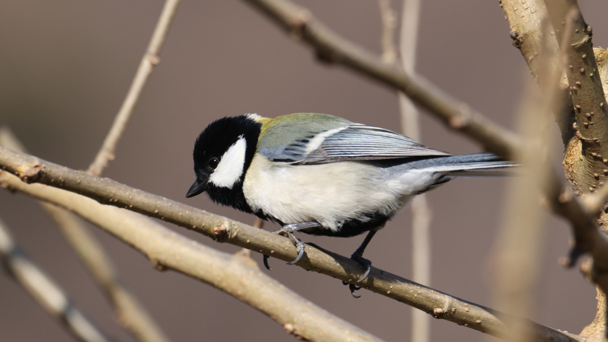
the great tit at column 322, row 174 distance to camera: 11.2 in
